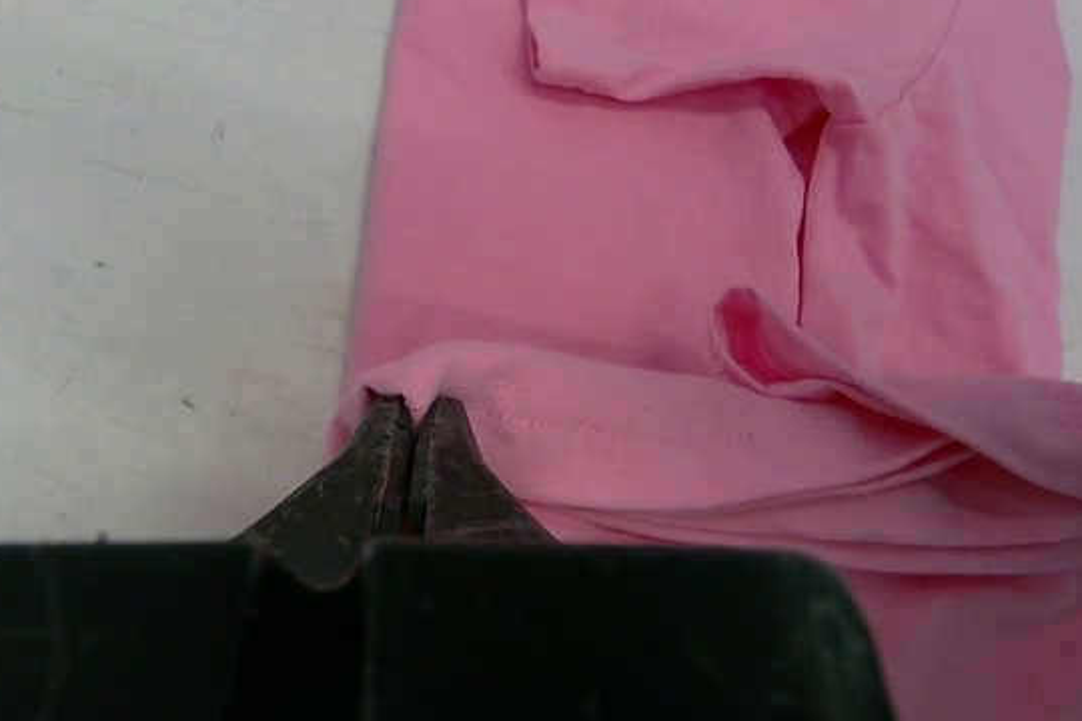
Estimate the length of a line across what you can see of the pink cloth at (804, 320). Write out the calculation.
Real size ≈ 21.9 cm
Opposite edges: (355, 320), (1056, 320)
Size in pixels = 1056 - 355 = 701 px
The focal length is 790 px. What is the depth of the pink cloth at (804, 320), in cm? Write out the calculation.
Distance from the camera = focal length * real size / size in pixels = 790 * 21.9 / 701 = 24.7 cm
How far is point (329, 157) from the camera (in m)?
0.238
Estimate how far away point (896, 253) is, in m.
0.238
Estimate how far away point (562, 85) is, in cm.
24.6
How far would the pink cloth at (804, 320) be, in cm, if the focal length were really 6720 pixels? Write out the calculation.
Distance from the camera = focal length * real size / size in pixels = 6720 * 21.9 / 701 = 209.9 cm
